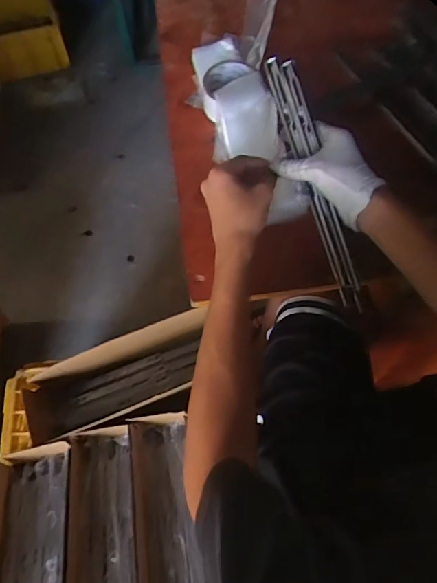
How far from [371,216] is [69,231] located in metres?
1.23

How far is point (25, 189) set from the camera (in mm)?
1449

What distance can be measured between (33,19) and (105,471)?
1943 mm

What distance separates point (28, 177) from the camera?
1456 millimetres

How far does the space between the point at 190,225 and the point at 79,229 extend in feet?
3.34

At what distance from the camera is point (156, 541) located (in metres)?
0.59

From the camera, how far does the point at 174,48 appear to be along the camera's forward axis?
0.79 meters

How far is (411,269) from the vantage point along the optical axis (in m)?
0.52

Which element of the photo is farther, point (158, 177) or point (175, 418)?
point (158, 177)

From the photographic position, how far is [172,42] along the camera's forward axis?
0.78 m

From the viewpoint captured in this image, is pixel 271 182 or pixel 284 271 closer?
pixel 271 182

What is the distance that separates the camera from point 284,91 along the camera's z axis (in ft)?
1.66

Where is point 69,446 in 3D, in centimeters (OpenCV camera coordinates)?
(-21.7, 22.5, 64.6)

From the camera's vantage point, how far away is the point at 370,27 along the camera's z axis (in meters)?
0.68

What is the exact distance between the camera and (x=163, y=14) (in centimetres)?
78.8

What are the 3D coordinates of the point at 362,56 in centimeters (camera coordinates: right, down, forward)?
(21.6, -35.3, 66.6)

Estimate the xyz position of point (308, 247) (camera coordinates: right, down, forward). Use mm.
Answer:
(118, -58, 586)

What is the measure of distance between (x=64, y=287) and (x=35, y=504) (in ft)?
2.68

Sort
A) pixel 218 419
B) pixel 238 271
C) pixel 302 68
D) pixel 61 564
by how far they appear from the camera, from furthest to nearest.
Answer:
pixel 302 68
pixel 61 564
pixel 238 271
pixel 218 419

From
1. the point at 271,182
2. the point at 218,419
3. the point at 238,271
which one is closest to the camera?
the point at 218,419

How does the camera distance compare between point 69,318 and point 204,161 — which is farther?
point 69,318

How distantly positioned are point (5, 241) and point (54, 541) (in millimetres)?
1107

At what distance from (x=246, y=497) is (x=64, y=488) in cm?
41.3
